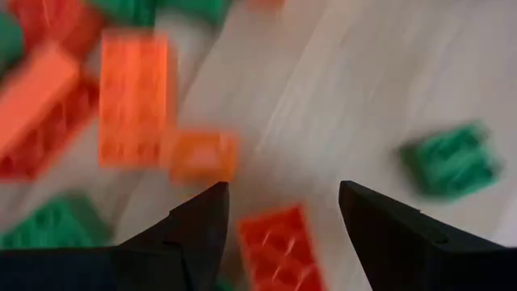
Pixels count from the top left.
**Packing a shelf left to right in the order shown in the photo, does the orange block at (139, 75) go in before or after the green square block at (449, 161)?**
Before.

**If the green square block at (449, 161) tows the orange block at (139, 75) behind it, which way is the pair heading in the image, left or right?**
Right.

